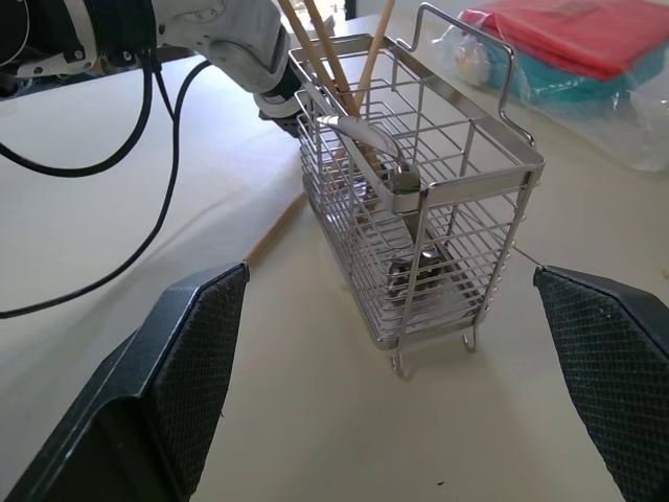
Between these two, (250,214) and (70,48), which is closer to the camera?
(70,48)

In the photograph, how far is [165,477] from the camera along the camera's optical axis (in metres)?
0.063

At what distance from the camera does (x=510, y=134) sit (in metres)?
0.205

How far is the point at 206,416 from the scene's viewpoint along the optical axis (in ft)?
0.241

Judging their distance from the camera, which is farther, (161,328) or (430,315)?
(430,315)

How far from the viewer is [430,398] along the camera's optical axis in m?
0.263

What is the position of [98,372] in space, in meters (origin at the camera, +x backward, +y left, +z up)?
(-0.061, 0.035, -0.018)

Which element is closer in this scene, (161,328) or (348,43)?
(161,328)

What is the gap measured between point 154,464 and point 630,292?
8.7 centimetres

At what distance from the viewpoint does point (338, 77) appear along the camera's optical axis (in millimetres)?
269

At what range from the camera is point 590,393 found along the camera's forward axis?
79mm

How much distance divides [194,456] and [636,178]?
0.512m

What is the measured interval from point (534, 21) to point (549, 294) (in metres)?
0.595

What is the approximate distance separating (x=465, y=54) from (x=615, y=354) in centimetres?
55.9

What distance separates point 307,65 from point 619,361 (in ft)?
0.908

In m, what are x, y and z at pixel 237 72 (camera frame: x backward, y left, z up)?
(-0.319, 0.072, 0.138)

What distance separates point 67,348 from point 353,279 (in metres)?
0.218

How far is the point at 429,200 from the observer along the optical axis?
0.588ft

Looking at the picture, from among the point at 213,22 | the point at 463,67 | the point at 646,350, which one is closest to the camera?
the point at 646,350

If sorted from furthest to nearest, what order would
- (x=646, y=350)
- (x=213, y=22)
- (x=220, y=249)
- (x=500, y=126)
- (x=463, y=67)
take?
(x=463, y=67) → (x=220, y=249) → (x=213, y=22) → (x=500, y=126) → (x=646, y=350)

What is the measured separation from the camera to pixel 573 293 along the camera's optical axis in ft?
0.281

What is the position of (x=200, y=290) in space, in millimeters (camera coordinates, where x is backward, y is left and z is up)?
(-78, 25, -8)

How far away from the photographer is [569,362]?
0.086m
